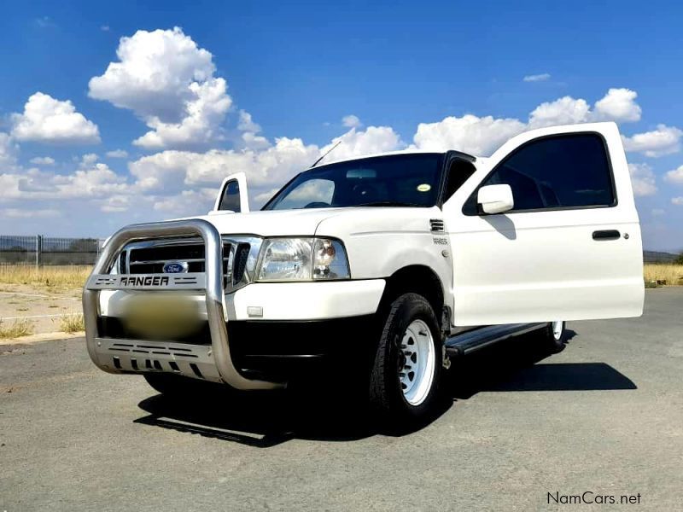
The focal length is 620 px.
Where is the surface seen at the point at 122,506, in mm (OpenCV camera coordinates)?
(-1010, 1156, 2869)

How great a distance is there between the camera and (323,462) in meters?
3.47

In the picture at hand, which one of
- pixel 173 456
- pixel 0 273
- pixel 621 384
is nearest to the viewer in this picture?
pixel 173 456

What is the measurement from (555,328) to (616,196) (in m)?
2.92

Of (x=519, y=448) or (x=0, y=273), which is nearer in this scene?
(x=519, y=448)

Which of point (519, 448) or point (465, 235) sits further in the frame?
point (465, 235)

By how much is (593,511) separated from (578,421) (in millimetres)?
1624

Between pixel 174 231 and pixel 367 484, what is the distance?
1797 mm

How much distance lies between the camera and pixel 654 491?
119 inches

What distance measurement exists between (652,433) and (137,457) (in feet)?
10.6

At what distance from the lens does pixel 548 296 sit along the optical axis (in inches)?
187

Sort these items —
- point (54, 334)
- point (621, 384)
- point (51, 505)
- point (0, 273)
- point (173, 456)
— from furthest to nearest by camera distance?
point (0, 273), point (54, 334), point (621, 384), point (173, 456), point (51, 505)

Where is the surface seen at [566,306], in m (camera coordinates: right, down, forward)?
(1.72, 0.39, 4.75)

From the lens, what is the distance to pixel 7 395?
517 centimetres

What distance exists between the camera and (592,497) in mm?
2955

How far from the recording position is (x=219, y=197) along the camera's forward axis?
6535 millimetres

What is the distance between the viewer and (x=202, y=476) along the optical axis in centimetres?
326

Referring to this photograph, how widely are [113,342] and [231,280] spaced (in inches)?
36.0

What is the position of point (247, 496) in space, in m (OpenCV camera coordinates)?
(-0.45, 1.15, 2.98)

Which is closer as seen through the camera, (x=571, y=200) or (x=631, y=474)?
(x=631, y=474)

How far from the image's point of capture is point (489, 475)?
3248 mm

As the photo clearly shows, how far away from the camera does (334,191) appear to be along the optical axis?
220 inches

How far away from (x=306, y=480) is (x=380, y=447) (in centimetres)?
70
